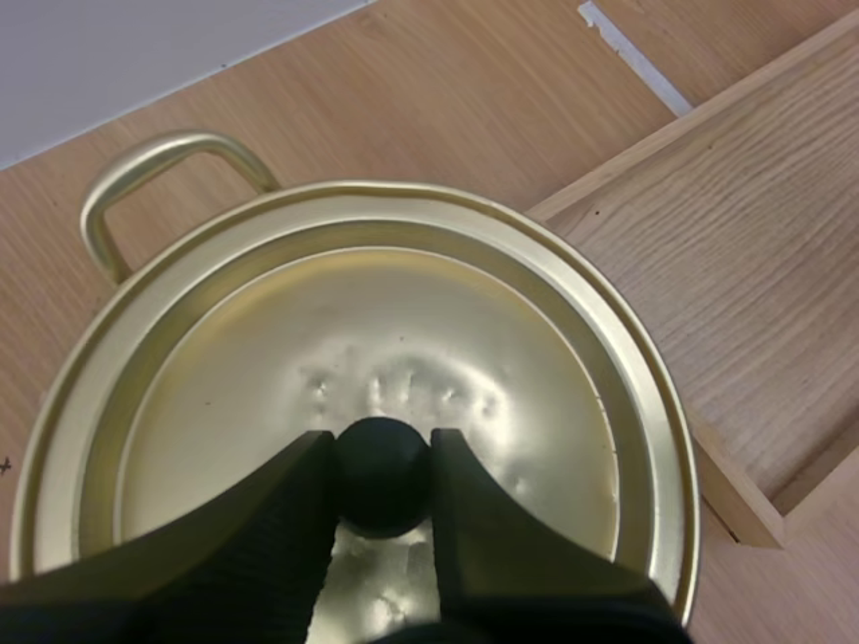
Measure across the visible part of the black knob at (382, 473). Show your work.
True size ≈ 2.6 cm
Edges: (382, 417), (382, 537)
Size in the image = 537 − 417 = 120 px
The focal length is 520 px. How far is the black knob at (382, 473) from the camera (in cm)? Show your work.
Depth = focal length × true size / size in the image = 520 × 2.6 / 120 = 11.3 cm
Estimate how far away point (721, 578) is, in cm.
20.5
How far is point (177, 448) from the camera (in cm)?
13.3
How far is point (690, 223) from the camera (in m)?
0.24
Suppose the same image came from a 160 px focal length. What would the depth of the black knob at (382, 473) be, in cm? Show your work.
Depth = focal length × true size / size in the image = 160 × 2.6 / 120 = 3.5 cm
